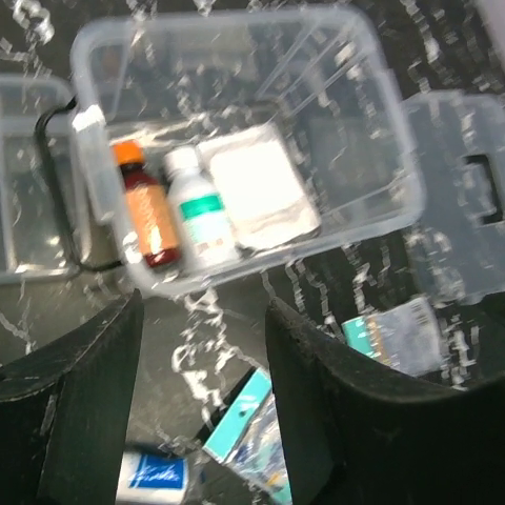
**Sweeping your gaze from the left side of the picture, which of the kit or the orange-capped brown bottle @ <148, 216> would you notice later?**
the kit

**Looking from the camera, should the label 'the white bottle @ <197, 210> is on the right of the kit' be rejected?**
yes

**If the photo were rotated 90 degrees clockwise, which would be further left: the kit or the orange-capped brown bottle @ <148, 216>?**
the orange-capped brown bottle

